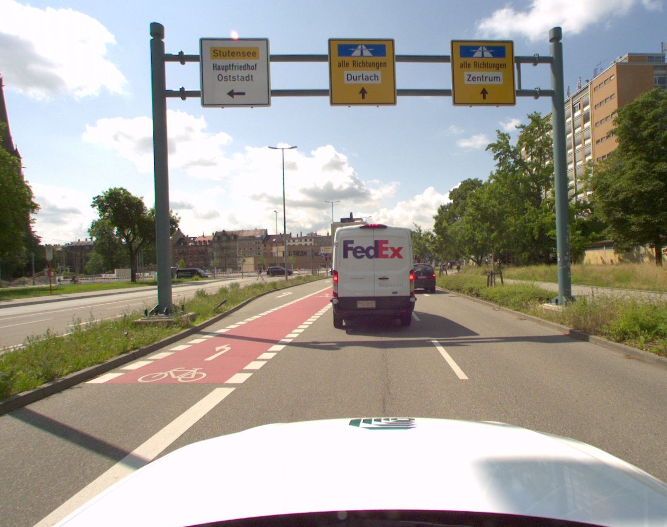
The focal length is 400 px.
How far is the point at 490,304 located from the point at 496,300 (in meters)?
0.81

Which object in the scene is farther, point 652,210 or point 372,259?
point 652,210

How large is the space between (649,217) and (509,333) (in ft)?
62.5

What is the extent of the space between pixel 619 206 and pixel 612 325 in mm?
20029

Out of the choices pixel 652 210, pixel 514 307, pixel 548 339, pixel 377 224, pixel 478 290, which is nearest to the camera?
pixel 548 339

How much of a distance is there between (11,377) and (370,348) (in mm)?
4997

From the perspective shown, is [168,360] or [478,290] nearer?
[168,360]

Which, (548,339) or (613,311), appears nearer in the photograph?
(613,311)

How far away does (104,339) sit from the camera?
768 centimetres

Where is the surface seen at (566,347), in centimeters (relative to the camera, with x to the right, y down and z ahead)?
(420, 150, 685)

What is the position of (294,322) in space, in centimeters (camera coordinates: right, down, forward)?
(-105, 165, 1153)

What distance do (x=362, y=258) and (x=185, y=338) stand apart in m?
4.22

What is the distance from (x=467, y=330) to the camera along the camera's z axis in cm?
917

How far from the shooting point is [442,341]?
7.99 m

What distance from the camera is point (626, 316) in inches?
278

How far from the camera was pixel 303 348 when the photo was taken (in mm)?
7747

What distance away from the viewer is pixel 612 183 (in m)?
22.7

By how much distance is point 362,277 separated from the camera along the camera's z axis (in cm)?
928

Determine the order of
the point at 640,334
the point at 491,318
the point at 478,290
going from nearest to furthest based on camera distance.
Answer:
1. the point at 640,334
2. the point at 491,318
3. the point at 478,290

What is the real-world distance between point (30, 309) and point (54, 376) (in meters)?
22.3

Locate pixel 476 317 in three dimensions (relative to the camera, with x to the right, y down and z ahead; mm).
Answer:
(4145, 1549, 11264)

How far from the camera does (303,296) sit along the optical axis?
2186 centimetres

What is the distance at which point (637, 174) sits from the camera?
2120 cm
